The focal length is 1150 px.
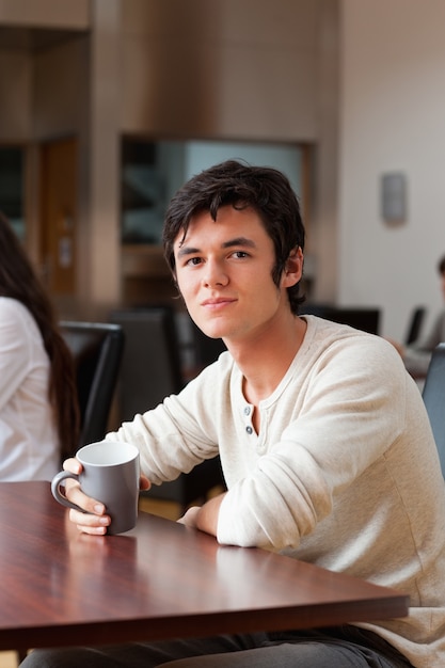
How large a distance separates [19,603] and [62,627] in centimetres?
9

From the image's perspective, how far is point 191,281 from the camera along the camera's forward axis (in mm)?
1581

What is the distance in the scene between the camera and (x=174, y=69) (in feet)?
24.5

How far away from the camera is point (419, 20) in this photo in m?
6.80

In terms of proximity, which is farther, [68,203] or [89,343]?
[68,203]

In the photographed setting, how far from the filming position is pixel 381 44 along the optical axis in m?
7.17

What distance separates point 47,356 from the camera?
105 inches

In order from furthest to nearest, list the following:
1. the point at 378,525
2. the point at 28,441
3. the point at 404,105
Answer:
the point at 404,105 > the point at 28,441 > the point at 378,525

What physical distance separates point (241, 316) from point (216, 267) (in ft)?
0.25

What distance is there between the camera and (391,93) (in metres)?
7.09

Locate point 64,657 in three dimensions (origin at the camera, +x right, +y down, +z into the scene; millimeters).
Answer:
(-205, 419, 1488)

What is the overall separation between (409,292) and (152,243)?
5.81ft

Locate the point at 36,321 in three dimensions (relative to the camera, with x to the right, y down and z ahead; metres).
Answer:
(-0.43, -0.03, 2.69)

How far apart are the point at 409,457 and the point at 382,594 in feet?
1.18

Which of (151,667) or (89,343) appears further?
(89,343)

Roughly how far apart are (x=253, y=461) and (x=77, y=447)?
42.4 inches

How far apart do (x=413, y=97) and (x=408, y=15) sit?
1.63 feet

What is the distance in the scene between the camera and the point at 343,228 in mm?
7848

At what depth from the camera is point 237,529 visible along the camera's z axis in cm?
138

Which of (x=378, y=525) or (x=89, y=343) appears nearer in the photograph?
(x=378, y=525)

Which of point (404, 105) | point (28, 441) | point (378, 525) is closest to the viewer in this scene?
point (378, 525)

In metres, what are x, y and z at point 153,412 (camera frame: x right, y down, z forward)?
(-0.11, 0.13, 1.84)

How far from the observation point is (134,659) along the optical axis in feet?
4.95
